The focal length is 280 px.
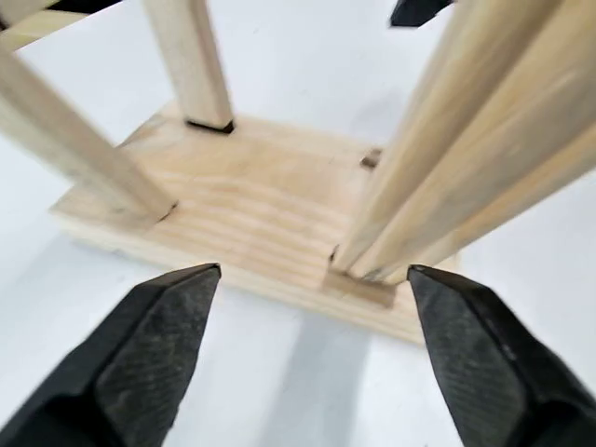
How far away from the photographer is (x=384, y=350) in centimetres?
14.6

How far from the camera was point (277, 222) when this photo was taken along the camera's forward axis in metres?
0.167

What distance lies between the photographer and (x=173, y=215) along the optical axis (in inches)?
6.51

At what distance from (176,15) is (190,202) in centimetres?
10.4

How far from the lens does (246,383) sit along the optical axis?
5.30 inches

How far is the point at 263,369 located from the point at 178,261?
0.075m

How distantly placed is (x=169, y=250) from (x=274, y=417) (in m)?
0.100

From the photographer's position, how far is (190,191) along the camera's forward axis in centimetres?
17.7

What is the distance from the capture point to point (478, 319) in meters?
0.061

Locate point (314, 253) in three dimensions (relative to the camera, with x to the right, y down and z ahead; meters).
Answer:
(0.005, 0.005, 0.156)

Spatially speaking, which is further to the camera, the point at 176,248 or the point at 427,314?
the point at 176,248

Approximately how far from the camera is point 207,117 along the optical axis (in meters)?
0.208

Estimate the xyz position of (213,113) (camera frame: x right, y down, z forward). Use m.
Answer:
(-0.067, -0.095, 0.203)

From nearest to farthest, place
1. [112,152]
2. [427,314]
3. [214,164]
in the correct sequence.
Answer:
[427,314], [112,152], [214,164]

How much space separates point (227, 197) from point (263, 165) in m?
0.037

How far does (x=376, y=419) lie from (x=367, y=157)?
16.3cm

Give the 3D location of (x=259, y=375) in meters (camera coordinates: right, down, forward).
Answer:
(-0.023, 0.064, 0.137)

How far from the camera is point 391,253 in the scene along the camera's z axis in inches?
4.17

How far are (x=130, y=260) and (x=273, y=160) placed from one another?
0.364ft

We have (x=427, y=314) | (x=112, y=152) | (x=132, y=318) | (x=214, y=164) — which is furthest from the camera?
(x=214, y=164)

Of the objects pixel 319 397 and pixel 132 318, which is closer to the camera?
pixel 132 318

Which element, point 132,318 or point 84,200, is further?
point 84,200

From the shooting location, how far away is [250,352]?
0.143 meters
